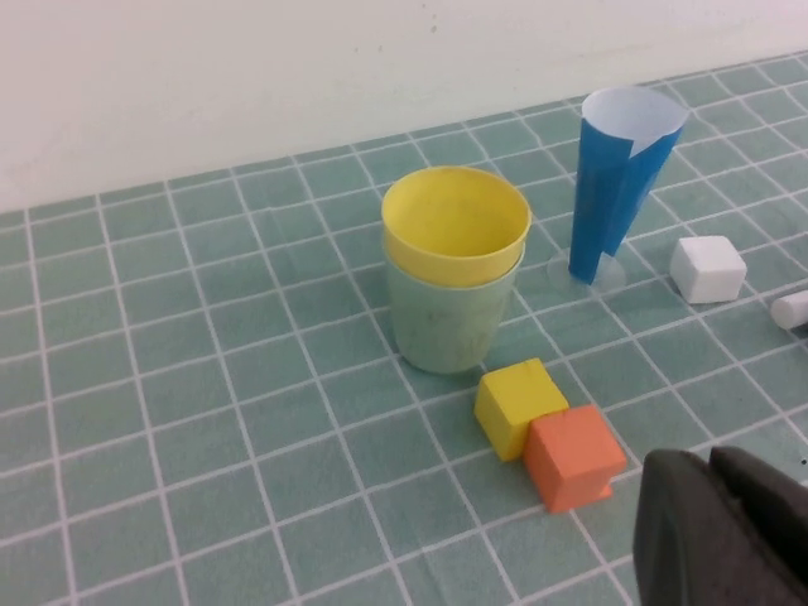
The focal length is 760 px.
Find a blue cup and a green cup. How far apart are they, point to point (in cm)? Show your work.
Blue cup: at (633, 125), depth ≈ 43.2 cm
Green cup: at (445, 327), depth ≈ 43.0 cm
Offset across the image ≈ 15.4 cm
Depth offset = 43.2 - 43.0 = 0.2 cm
Straight-line distance = sqrt(offset across the image^2 + depth offset^2) = sqrt(15.4^2 + 0.2^2) = 15.4 cm
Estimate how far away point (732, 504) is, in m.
0.095
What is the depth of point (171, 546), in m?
0.394
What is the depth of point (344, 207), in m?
0.595
